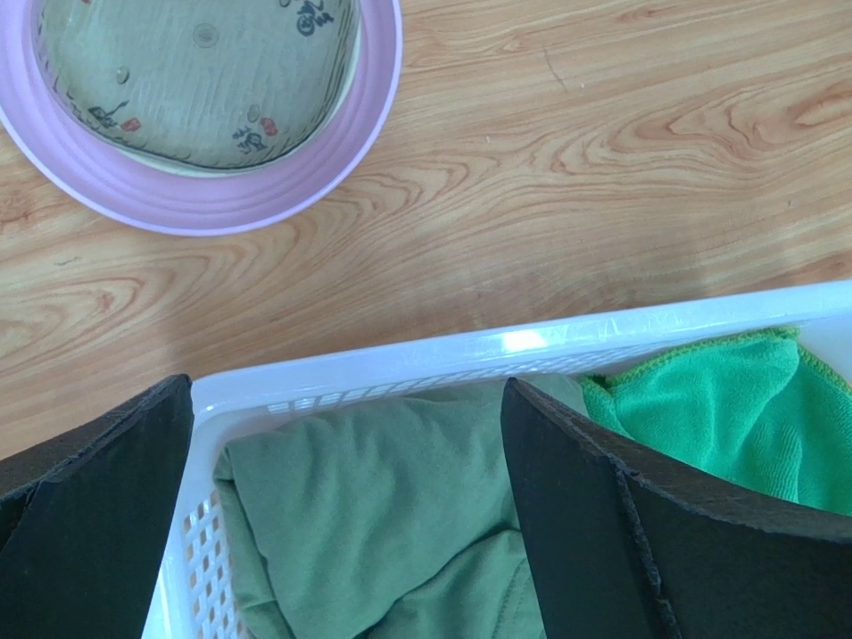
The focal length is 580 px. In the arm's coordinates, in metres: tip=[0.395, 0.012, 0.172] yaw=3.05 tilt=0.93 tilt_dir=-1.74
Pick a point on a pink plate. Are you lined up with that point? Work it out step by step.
Pink plate: pixel (165, 203)
Spot straight below the gripper: (331, 384)
Gap right in the picture ≈ -0.075 m
Gap up in the picture ≈ 0.082 m
Picture right, in the arm's axes = (cos(yaw), sin(yaw)) = (cos(3.05), sin(3.05)) = (-0.996, 0.091)
Picture up, in the arm's axes = (-sin(yaw), cos(yaw)) = (-0.091, -0.996)
Move = gap right × picture right + gap up × picture up = -0.075 × (-0.996, 0.091) + 0.082 × (-0.091, -0.996) = (0.067, -0.088) m
Goal = tip + move = (0.395, 0.012) + (0.067, -0.088) = (0.462, -0.076) m
Distance to move = √(0.067² + (-0.088)²) = 0.111 m
Lined up (within 0.02 m)? 0.111 ≥ 0.02, so no
